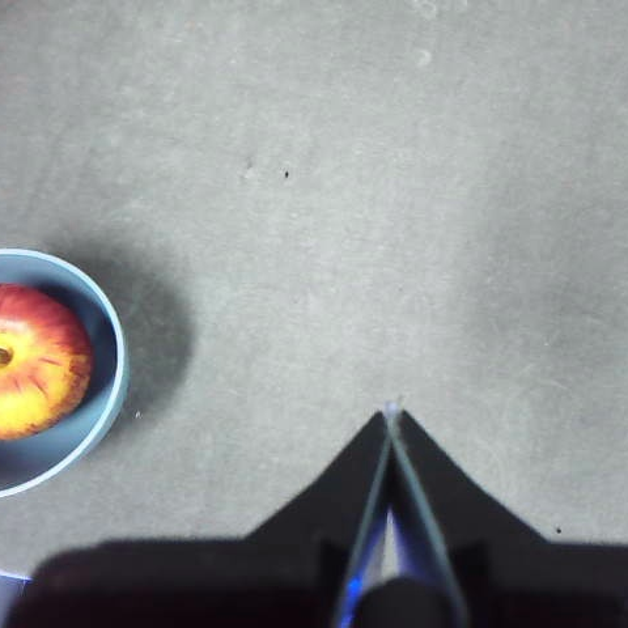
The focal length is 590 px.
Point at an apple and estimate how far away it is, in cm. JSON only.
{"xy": [26, 343], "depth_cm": 27.8}
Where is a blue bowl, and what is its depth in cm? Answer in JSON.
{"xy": [4, 467], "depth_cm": 29.4}
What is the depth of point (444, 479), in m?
0.096
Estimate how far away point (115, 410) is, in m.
0.290
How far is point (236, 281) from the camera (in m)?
0.357
